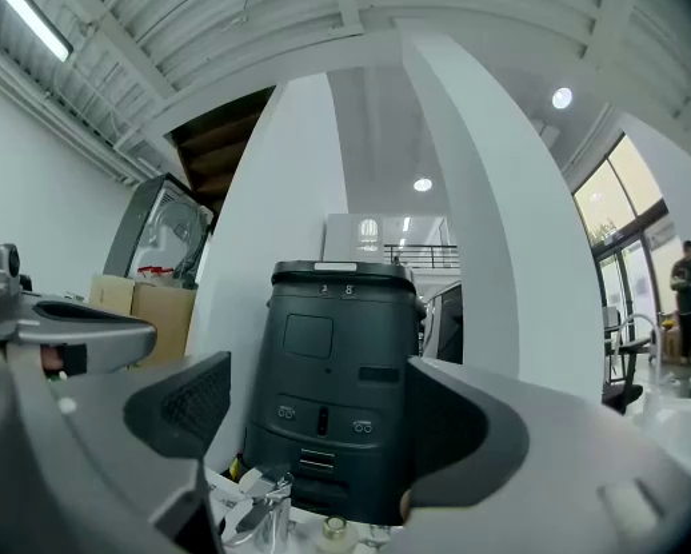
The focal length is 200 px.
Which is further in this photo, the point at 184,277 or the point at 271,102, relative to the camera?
the point at 184,277

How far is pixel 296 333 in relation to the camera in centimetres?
61.7

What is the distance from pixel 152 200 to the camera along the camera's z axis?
956 millimetres

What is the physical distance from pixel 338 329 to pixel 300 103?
1.587 meters

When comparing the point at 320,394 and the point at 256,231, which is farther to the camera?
the point at 256,231

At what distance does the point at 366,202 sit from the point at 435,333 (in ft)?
18.628

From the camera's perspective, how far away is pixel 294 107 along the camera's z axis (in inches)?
43.30

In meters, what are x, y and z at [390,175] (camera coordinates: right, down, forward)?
(1.276, -2.748, 5.182)

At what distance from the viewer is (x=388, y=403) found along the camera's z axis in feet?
1.780

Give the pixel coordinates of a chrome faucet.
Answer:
[256,513]

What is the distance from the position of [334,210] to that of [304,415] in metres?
2.109

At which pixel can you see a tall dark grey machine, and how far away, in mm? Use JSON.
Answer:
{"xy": [338, 379], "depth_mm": 562}

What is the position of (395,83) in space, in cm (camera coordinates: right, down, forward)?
(113.4, -381.0, 305.9)

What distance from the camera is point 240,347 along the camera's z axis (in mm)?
753

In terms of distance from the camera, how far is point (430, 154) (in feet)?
14.576

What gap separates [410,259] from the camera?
17.811 feet

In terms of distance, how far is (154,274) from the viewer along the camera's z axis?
0.768 meters

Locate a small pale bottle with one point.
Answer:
(330, 545)

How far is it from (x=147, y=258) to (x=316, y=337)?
1256 millimetres

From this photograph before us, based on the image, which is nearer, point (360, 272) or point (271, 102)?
point (360, 272)
